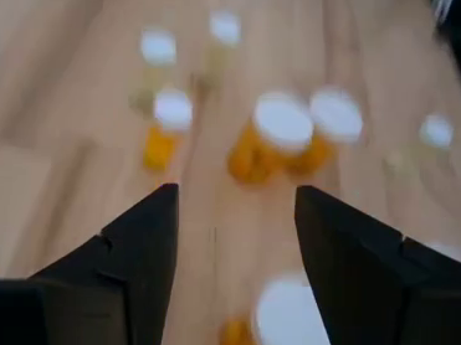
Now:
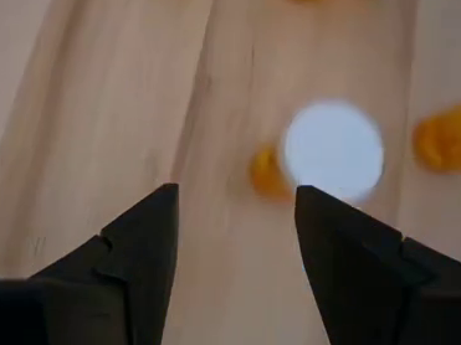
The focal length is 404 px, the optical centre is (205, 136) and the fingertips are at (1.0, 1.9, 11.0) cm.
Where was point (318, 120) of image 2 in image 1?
[283, 297]
